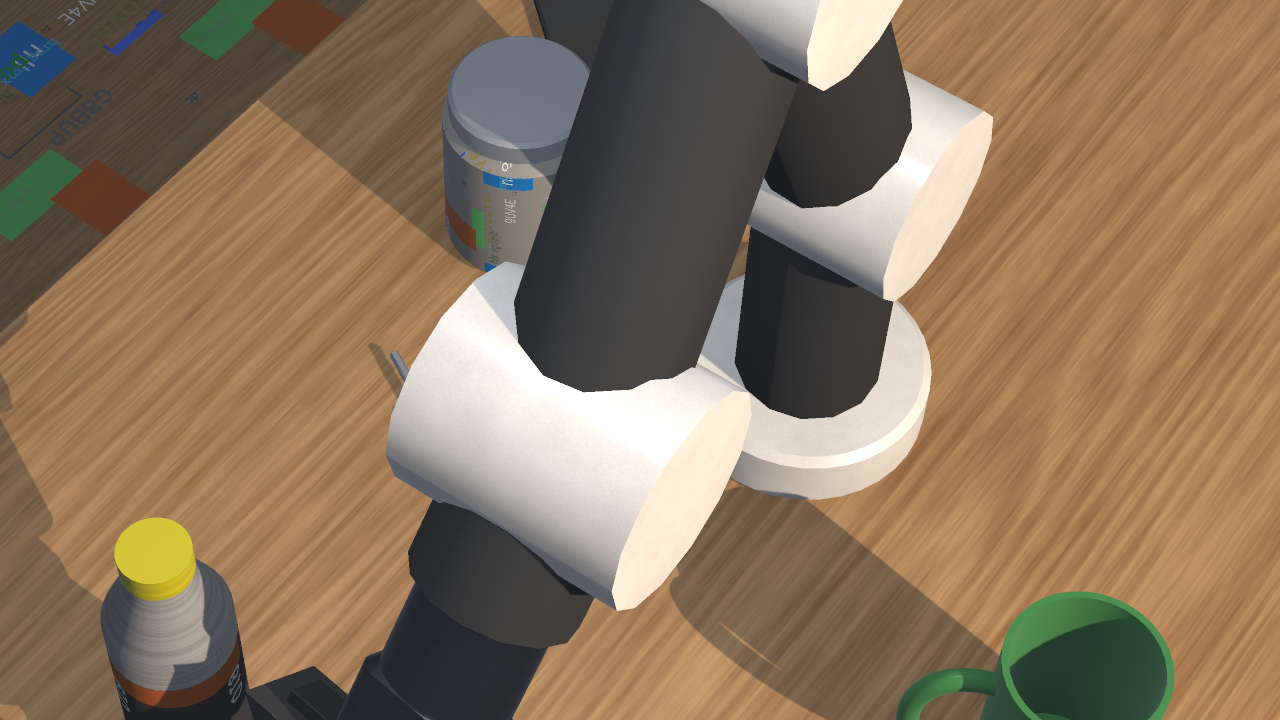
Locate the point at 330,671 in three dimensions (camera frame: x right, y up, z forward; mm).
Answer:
(-138, -139, 1175)

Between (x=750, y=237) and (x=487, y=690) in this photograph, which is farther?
(x=750, y=237)

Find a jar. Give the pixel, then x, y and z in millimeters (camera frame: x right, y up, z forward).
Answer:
[506,143], at (-62, 100, 1219)

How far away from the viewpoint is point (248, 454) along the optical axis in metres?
1.239

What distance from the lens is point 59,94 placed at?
232.0cm

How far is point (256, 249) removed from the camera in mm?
1308

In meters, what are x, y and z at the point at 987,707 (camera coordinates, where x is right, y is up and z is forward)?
(0.145, -0.145, 1.101)

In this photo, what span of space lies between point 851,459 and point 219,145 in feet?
1.223

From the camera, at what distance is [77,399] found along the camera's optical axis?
4.111 ft

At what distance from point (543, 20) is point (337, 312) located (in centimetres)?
21.1

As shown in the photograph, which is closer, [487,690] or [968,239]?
[487,690]

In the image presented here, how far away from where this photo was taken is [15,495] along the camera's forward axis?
1221 millimetres

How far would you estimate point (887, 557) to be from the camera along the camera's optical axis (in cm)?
122.0

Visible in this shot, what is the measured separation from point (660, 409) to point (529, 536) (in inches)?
2.59

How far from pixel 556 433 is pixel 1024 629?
11.12 inches

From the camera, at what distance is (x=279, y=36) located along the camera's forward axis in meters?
2.368

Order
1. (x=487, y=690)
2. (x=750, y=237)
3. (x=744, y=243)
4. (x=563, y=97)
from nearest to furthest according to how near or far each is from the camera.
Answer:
(x=487, y=690) → (x=750, y=237) → (x=563, y=97) → (x=744, y=243)

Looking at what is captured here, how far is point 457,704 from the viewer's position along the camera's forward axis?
96.1 centimetres
